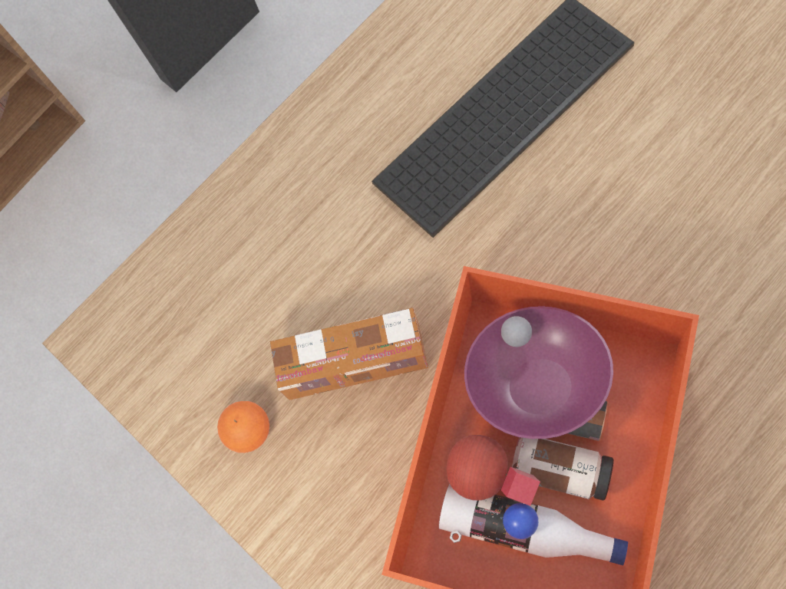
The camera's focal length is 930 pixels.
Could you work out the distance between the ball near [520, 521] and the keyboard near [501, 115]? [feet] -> About 2 ft.
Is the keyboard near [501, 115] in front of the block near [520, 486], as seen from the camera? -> No.
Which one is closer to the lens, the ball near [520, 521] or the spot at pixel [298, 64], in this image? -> The ball near [520, 521].
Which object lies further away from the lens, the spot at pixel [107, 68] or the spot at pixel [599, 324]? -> The spot at pixel [107, 68].
